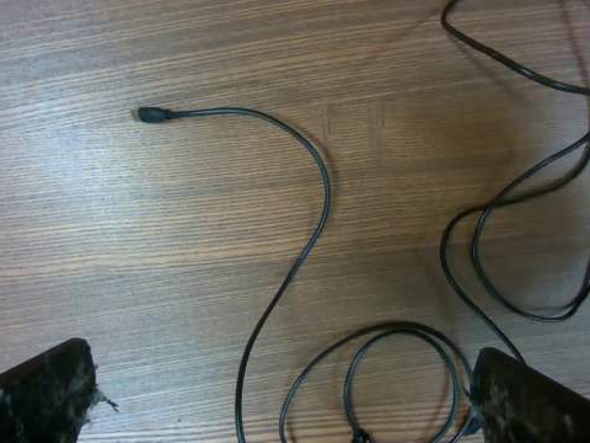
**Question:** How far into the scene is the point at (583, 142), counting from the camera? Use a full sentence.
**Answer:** From where the picture was taken, the point at (583, 142) is about 0.277 m away.

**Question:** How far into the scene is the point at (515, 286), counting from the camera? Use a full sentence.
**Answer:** From where the picture was taken, the point at (515, 286) is about 0.291 m away.

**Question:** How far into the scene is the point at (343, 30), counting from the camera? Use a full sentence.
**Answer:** From where the picture was taken, the point at (343, 30) is about 0.257 m away.

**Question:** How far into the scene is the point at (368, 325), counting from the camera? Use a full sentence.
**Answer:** From where the picture was taken, the point at (368, 325) is about 0.289 m away.

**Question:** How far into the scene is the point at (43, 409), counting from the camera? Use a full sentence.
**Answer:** From where the picture was taken, the point at (43, 409) is about 0.076 m away.

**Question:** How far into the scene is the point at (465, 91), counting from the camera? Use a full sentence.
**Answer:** From where the picture was taken, the point at (465, 91) is about 0.267 m away.

